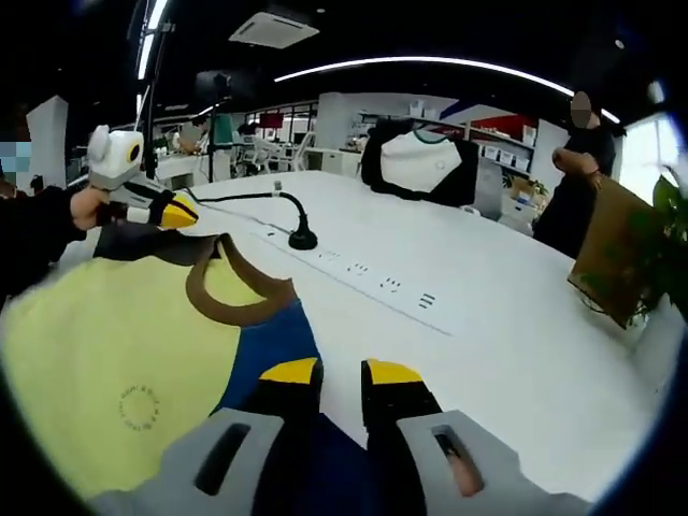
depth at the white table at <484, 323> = 19.0 centimeters
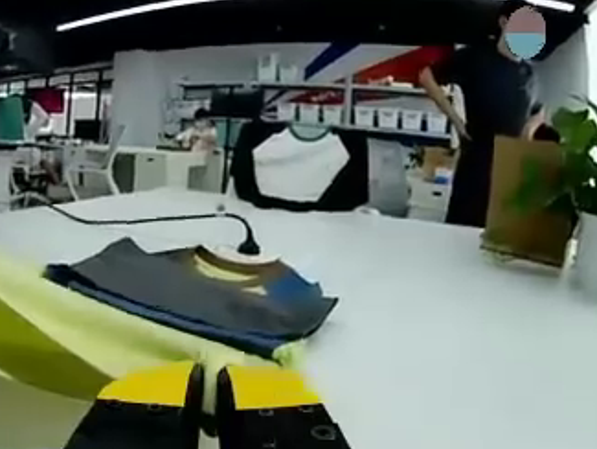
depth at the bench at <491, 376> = 31.6 centimeters
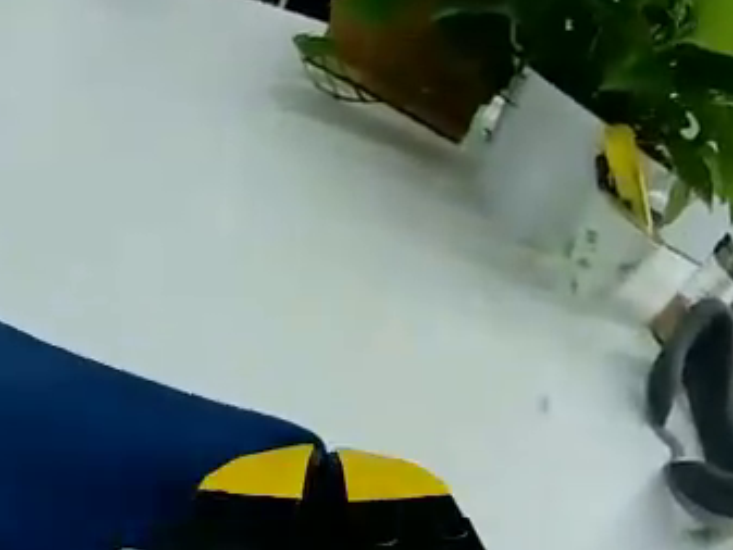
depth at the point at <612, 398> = 27.7 centimeters
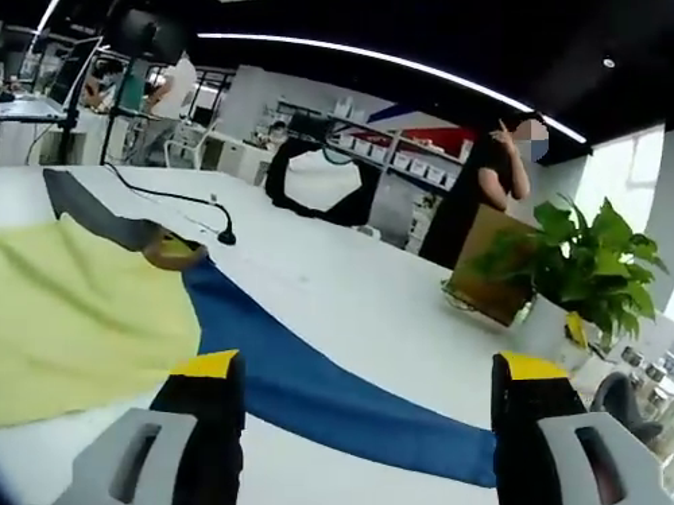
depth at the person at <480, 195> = 125.9 centimeters
